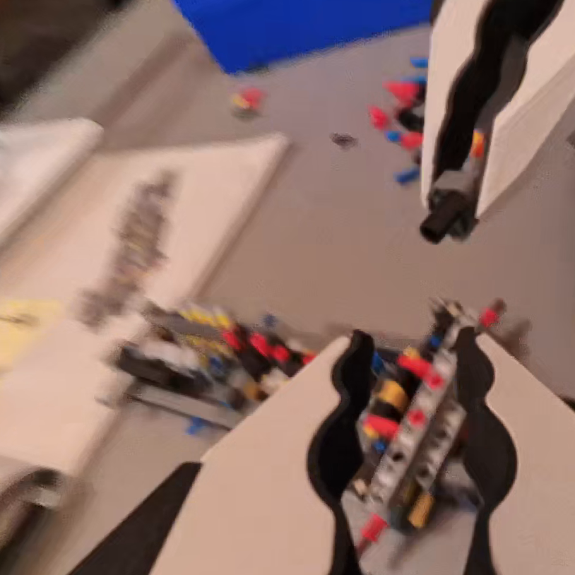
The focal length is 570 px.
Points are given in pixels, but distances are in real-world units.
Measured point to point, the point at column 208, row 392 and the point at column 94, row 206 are ten inches apart.
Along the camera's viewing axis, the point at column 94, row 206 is nineteen inches out.
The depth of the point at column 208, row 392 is eleven inches.
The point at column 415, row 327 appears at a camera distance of ten inches.
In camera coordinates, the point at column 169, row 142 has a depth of twenty inches.
